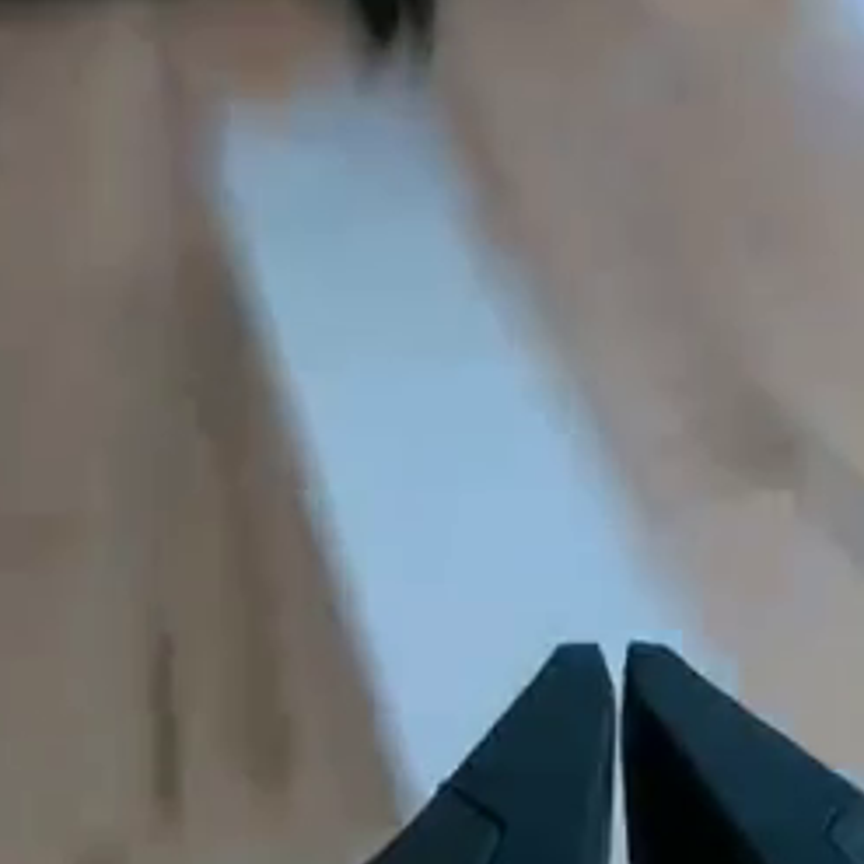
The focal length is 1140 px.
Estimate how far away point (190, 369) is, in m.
0.322
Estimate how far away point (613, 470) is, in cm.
28.9
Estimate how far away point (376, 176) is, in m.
0.392
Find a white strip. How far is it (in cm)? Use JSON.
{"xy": [470, 519], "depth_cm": 27.9}
